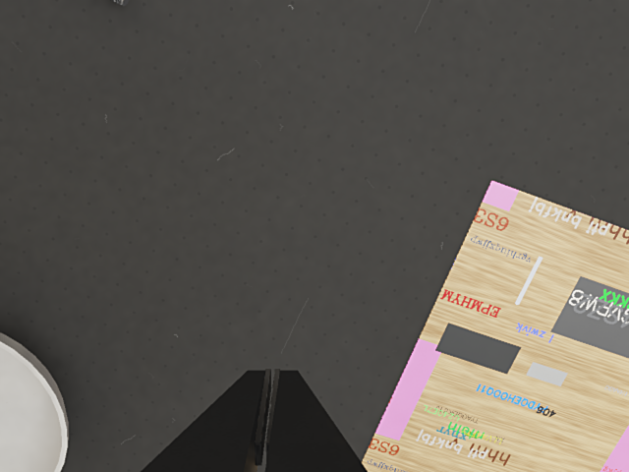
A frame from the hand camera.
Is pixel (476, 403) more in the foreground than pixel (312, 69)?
No
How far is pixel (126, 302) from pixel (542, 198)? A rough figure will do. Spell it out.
Twenty-four centimetres
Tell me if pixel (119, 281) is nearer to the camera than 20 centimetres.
No
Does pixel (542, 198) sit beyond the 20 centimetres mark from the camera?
Yes
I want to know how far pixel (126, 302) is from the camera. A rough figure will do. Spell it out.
Thirty-three centimetres
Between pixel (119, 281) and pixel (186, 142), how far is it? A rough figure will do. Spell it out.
Nine centimetres
